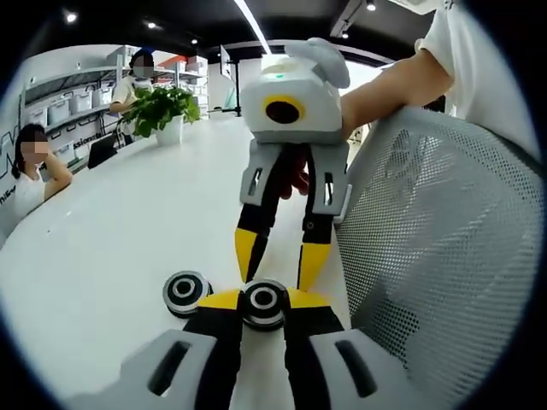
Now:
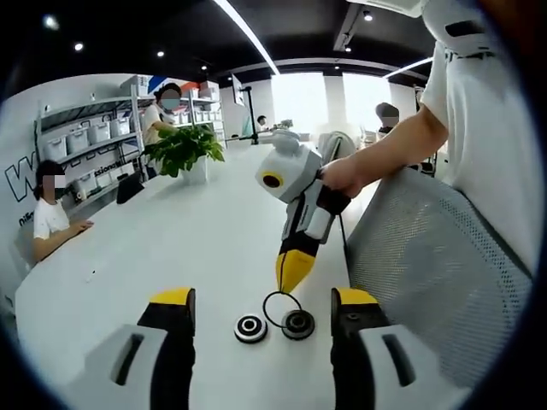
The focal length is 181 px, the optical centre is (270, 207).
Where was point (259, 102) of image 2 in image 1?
[246, 78]
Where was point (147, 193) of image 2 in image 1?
[119, 157]
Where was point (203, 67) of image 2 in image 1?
[193, 41]
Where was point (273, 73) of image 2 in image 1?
[264, 52]
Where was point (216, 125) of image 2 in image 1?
[201, 100]
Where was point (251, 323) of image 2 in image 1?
[187, 285]
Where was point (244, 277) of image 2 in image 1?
[195, 228]
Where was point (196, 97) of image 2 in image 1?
[182, 71]
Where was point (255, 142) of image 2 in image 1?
[238, 114]
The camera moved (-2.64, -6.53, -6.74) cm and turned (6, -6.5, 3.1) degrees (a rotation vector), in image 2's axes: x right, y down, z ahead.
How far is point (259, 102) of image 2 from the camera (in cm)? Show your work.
Match in image 1: (246, 78)
Lens distortion: too large to triangulate
Depth ≈ 504.7 cm
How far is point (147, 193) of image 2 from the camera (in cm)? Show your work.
Match in image 1: (119, 157)
Lens distortion: too large to triangulate
Depth ≈ 82.3 cm
